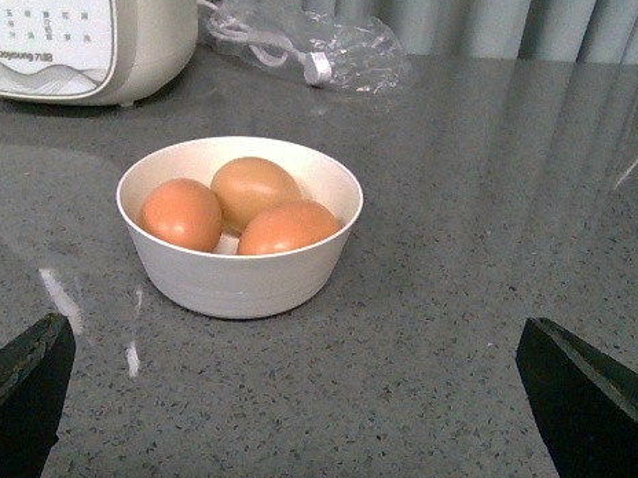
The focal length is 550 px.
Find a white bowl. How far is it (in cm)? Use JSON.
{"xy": [227, 285], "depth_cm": 23.5}
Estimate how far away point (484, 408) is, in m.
0.22
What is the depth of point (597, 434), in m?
0.08
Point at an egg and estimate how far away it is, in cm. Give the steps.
Position in the image: (180, 214)
Opposite edges: (145, 200), (222, 225)
Size in the image = sqrt((222 - 145)^2 + (225 - 200)^2) = 81 px
Physical size: about 4.1 cm
Distance = focal length * physical size / size in the image = 550 * 4.1 / 81 = 27.8 cm
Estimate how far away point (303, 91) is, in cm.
54.5
